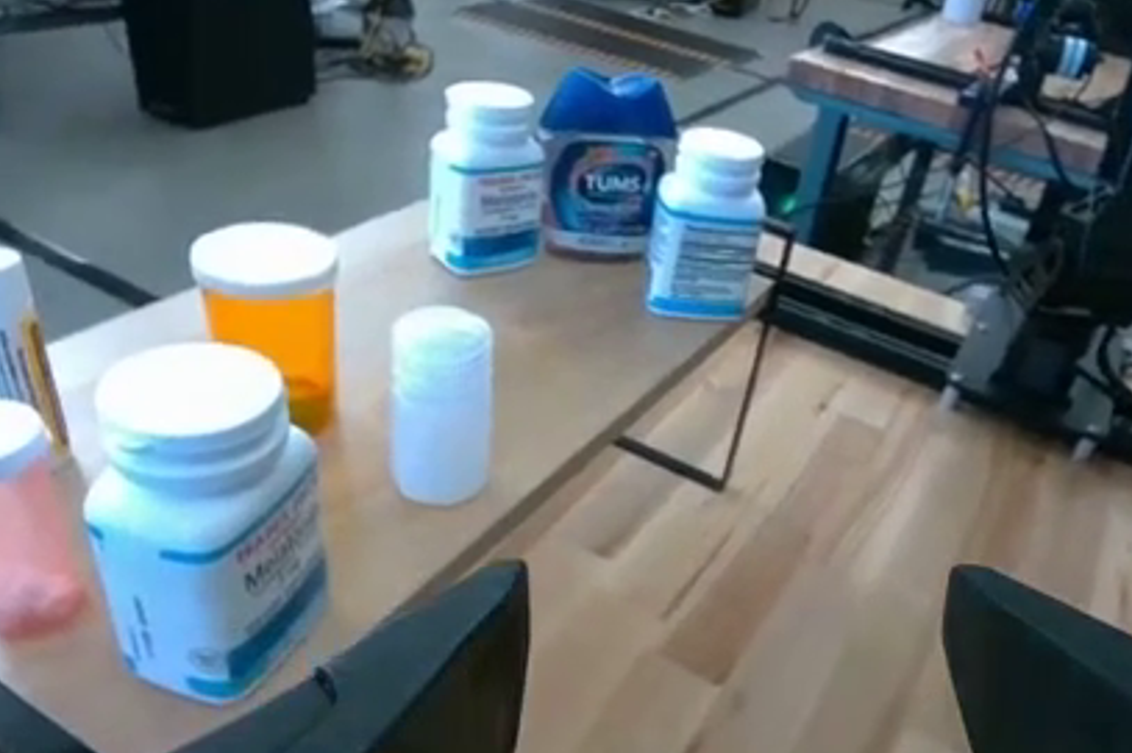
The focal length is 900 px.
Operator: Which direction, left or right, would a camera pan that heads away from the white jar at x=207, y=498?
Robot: right
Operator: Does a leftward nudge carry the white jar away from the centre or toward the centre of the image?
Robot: away from the centre
